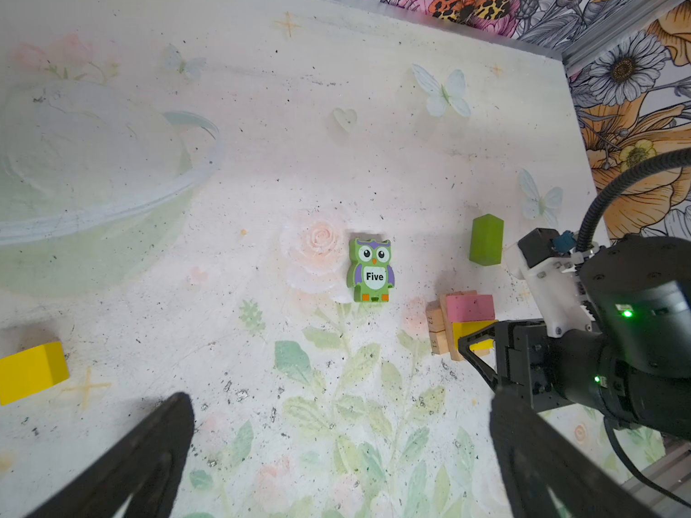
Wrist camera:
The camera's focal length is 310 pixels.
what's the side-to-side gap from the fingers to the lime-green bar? Right: 19.9 centimeters.
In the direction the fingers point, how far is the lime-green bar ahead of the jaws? 31.0 centimeters.
